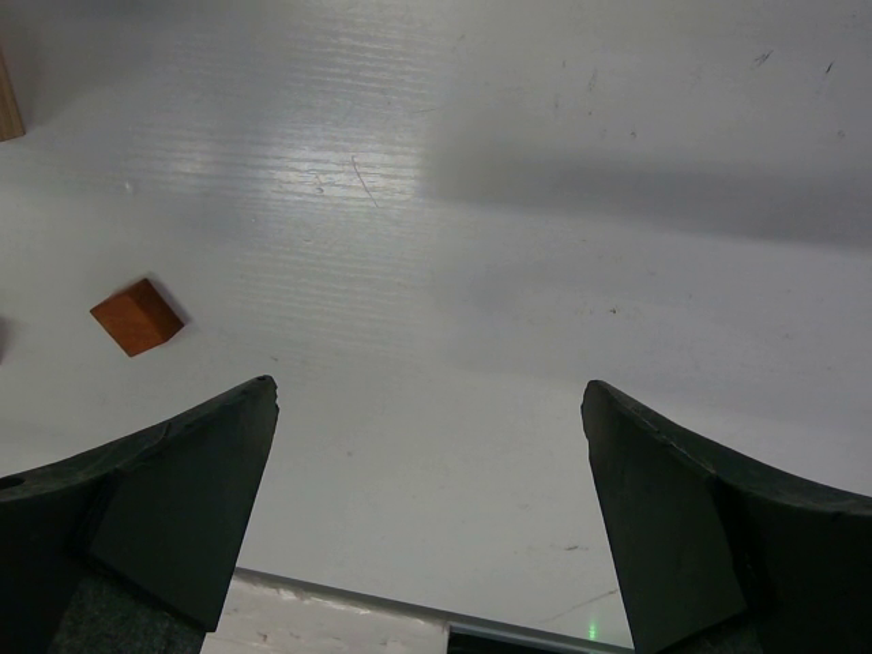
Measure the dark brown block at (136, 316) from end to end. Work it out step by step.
Physical size: about 3.0 cm
Endpoints: (117, 293), (158, 344)
Apparent size = sqrt((158 - 117)^2 + (344 - 293)^2) = 65 px
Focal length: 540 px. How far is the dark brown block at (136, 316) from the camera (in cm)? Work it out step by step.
Depth = focal length * physical size / apparent size = 540 * 3.0 / 65 = 24.9 cm
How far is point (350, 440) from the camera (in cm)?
29.0
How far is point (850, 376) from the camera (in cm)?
21.6
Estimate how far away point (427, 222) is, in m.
0.216
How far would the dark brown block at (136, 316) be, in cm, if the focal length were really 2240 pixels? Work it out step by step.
Depth = focal length * physical size / apparent size = 2240 * 3.0 / 65 = 103.4 cm
